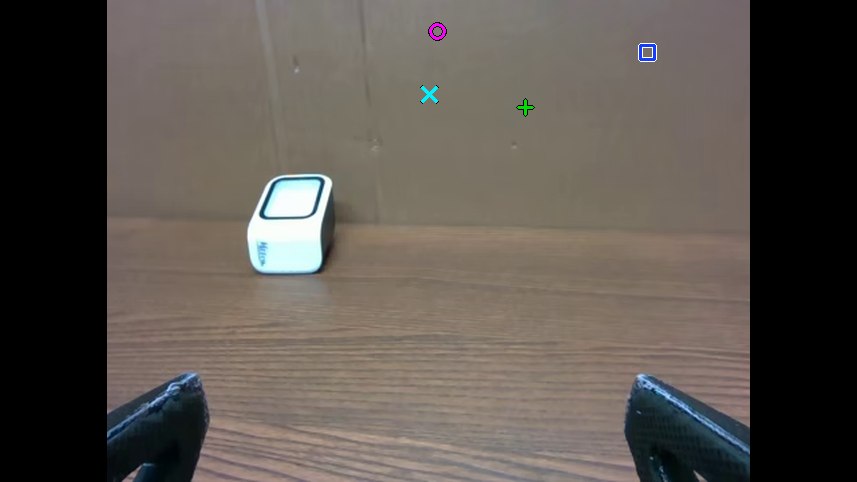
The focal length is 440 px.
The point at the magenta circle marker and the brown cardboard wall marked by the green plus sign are 15.0 centimetres apart.
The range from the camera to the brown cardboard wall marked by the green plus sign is 57.4 centimetres.
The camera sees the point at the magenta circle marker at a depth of 55.1 centimetres.
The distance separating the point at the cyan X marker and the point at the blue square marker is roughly 27.1 centimetres.
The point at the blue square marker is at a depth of 52.8 centimetres.
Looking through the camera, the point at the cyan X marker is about 58.4 centimetres away.
